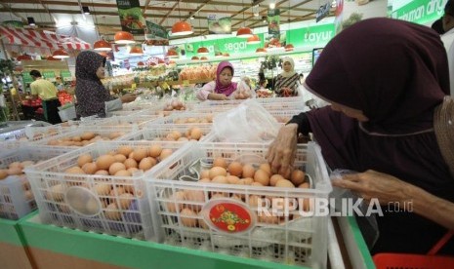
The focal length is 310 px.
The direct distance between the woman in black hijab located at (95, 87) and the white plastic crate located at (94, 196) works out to 84 inches.
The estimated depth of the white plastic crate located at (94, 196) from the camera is 42 inches.
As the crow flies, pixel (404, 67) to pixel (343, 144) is 14 inches.
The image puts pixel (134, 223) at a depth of 42 inches.
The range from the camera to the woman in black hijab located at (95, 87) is 115 inches.
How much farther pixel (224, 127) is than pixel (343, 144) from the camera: 12 inches.
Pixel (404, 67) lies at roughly 37 inches from the camera.
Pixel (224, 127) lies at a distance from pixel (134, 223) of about 24 inches.
